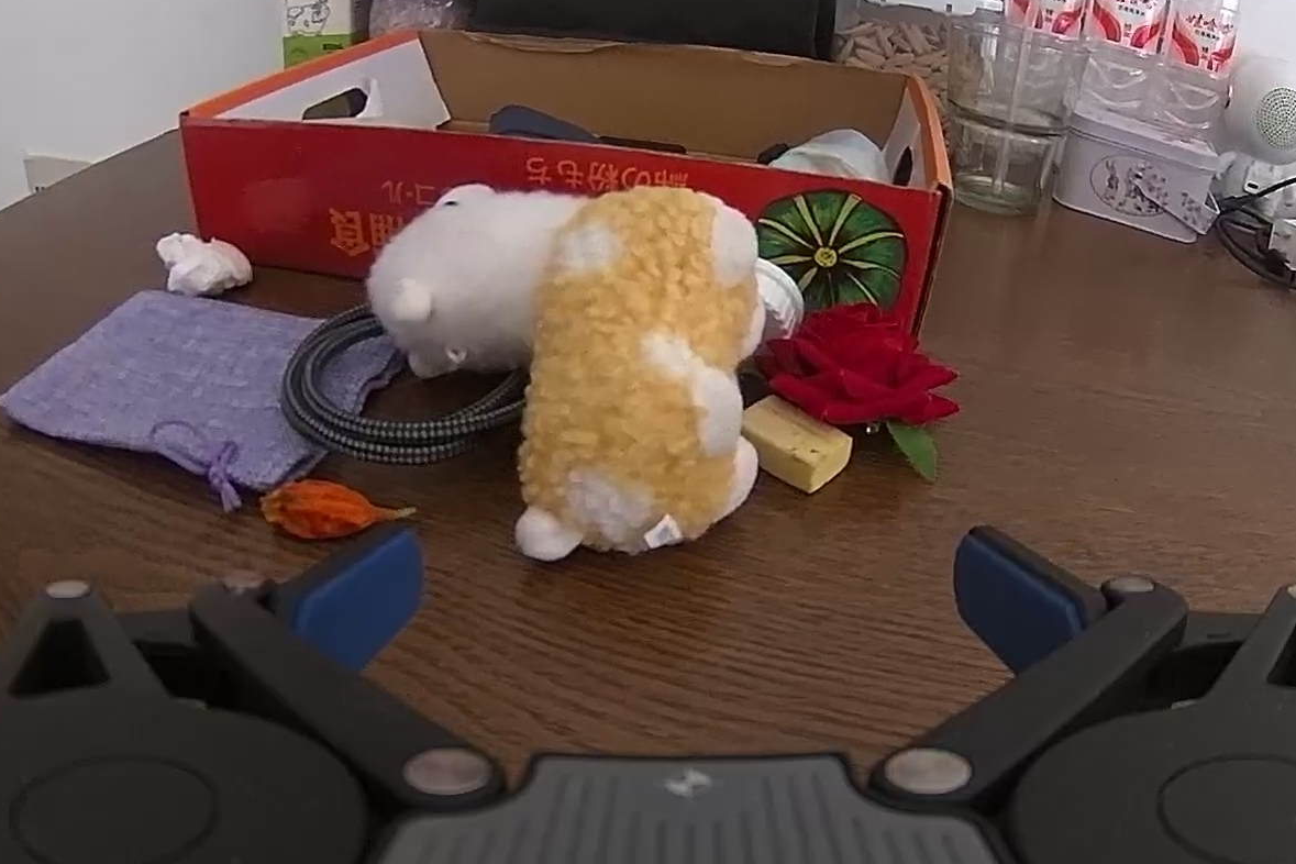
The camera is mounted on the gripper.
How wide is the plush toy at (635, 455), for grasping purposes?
5.2 centimetres

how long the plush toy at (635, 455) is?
9.7 centimetres

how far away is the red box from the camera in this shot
30.1 centimetres

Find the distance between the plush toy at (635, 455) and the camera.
18.5 centimetres

